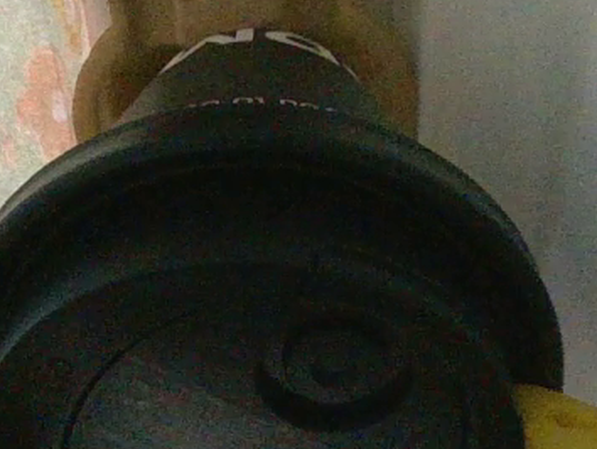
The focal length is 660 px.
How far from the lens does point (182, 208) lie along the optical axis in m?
0.074

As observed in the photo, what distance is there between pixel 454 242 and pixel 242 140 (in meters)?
0.029

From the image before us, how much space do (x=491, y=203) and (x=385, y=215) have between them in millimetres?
16

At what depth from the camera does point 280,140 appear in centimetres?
7.5

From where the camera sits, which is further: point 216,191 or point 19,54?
point 19,54

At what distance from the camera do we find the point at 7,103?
0.206 meters

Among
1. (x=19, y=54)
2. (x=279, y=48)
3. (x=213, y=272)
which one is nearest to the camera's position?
(x=213, y=272)

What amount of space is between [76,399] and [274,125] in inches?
1.52

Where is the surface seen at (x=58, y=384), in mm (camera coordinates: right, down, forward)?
(-27, 18, 73)

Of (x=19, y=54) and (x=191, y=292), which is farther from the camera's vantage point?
(x=19, y=54)

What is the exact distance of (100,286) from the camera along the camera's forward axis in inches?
2.65

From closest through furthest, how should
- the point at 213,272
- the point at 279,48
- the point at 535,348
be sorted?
1. the point at 213,272
2. the point at 535,348
3. the point at 279,48

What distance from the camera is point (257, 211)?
0.239 feet

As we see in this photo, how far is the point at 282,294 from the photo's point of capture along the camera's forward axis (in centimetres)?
7.0

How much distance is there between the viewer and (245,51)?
0.132 metres

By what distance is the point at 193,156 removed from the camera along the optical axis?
2.94 inches

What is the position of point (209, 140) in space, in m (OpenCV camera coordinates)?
(-0.010, -0.010, 0.075)

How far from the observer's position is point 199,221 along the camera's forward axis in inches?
2.83

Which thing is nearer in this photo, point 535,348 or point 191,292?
point 191,292

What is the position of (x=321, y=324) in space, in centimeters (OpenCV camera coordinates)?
(0.2, 1.1, 7.3)

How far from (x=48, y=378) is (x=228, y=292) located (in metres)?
0.023

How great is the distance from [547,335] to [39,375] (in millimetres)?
64

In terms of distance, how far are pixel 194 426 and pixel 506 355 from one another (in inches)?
1.66
